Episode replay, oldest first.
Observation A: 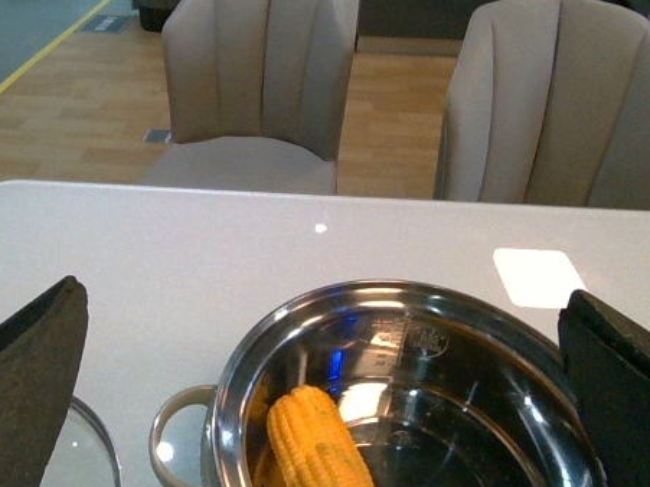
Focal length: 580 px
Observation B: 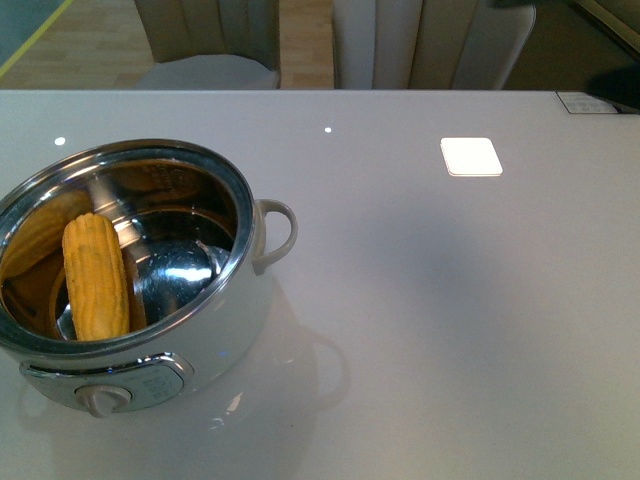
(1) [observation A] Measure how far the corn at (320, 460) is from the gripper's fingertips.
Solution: Roughly 275 mm.
